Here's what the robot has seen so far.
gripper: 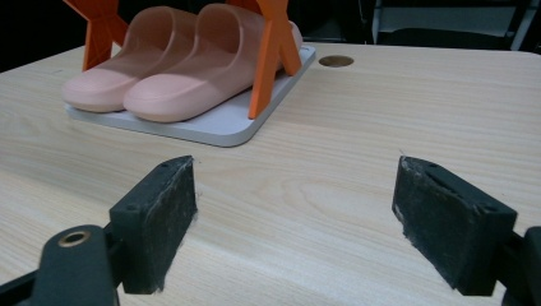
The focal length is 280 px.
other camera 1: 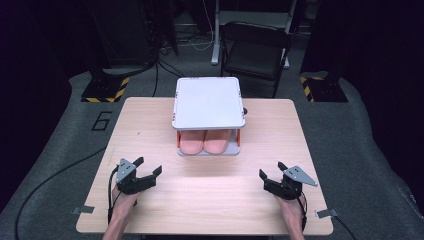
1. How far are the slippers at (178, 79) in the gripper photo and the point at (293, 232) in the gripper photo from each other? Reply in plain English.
It comes to 183 mm.
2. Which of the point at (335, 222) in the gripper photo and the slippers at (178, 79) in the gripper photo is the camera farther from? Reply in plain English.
Probably the slippers at (178, 79) in the gripper photo.
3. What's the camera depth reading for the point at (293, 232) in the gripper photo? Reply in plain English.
Around 169 mm.
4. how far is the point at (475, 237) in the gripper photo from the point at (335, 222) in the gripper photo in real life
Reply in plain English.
About 111 mm apart.
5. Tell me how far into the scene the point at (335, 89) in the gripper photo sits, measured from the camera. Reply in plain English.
Somewhere near 321 mm.
